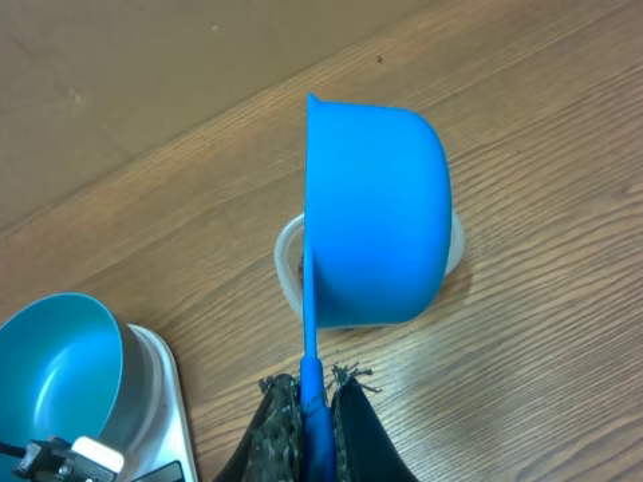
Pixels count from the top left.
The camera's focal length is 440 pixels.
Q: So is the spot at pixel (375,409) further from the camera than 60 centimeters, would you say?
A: no
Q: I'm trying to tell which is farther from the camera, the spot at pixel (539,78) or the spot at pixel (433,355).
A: It would be the spot at pixel (539,78).
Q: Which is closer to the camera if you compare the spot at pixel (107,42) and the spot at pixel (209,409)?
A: the spot at pixel (209,409)
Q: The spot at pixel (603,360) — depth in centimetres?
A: Roughly 34.9 centimeters from the viewpoint.
